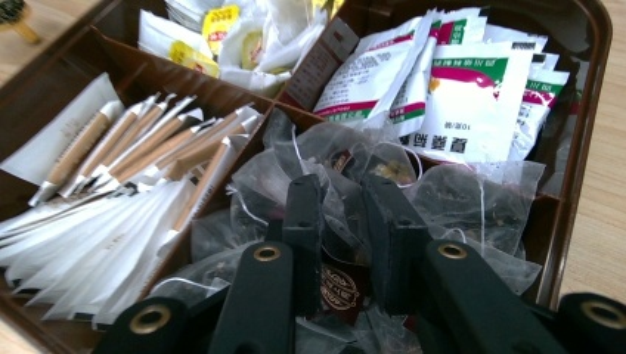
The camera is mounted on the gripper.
- the spot at pixel column 527, row 109 depth: 15.9 centimetres.
- box pixel: column 582, row 95
